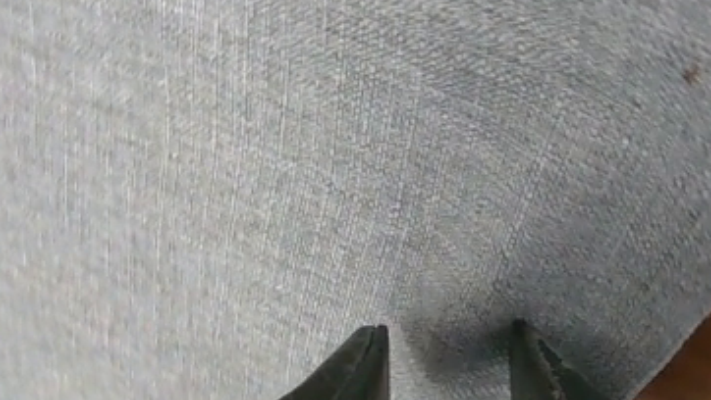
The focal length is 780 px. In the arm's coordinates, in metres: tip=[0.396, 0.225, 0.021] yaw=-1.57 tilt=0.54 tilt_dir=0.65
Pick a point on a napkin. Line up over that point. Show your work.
Napkin: pixel (262, 61)
Spot straight below the gripper: (461, 320)
Gap right in the picture: about -0.039 m
Gap up in the picture: about 0.049 m
Picture right, in the arm's axes = (cos(yaw), sin(yaw)) = (cos(-1.57), sin(-1.57)) = (0.001, -1.000)
Picture up, in the arm's axes = (-sin(yaw), cos(yaw)) = (1.000, 0.001)
Move = gap right * picture right + gap up * picture up = -0.039 * (0.001, -1.000) + 0.049 * (1.000, 0.001) = (0.049, 0.039) m
New position = tip + move = (0.396, 0.225) + (0.049, 0.039) = (0.445, 0.264) m
Length of the move = sqrt(0.049^2 + 0.039^2) = 0.063 m
Lined up to begin with (within 0.02 m)? 0.063 >= 0.02, so no
